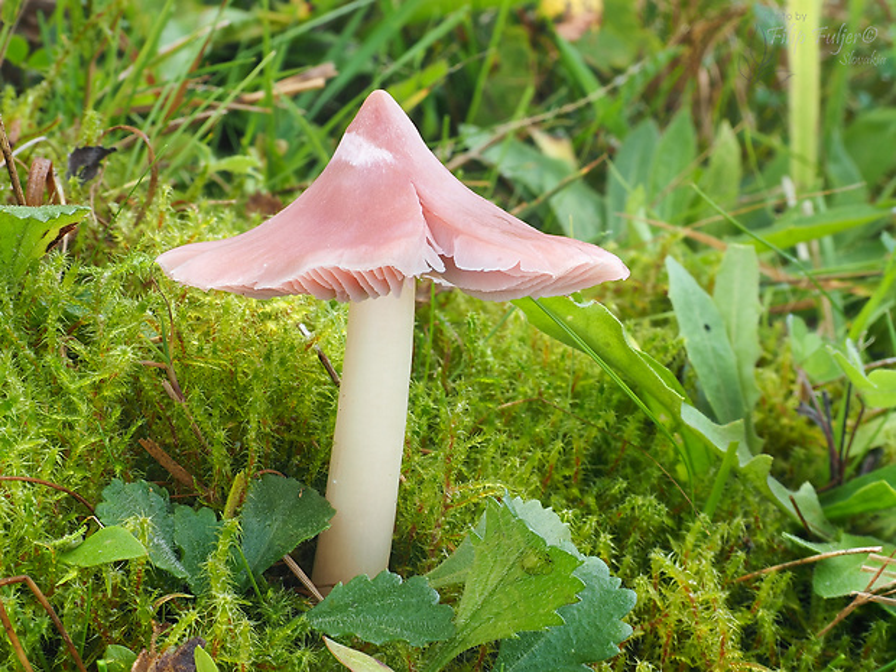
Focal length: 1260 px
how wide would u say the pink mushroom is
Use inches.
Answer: 2.6 inches
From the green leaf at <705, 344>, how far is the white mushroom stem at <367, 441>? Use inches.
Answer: 3.1 inches
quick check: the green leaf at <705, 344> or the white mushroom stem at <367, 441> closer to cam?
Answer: the white mushroom stem
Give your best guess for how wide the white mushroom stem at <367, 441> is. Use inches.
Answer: 0.4 inches
